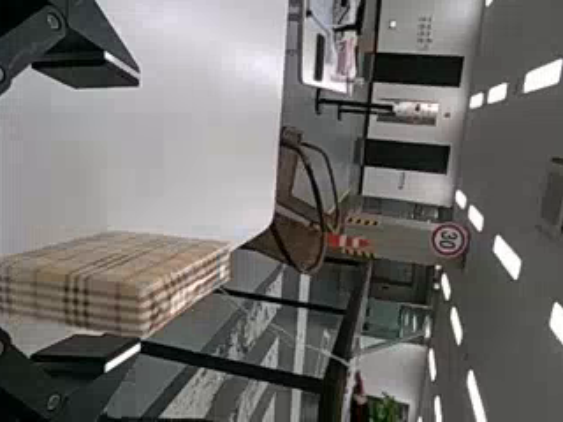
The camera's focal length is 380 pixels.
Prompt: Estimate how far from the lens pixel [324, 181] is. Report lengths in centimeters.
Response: 640.8 centimeters.

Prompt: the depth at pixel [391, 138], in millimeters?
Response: 9955 millimeters.

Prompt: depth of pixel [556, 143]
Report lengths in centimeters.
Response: 390.1 centimeters.

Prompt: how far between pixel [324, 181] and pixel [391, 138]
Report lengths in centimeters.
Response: 442.3 centimeters.

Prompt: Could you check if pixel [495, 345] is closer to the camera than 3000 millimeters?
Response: No.

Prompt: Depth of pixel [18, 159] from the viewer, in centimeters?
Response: 26.0 centimeters.

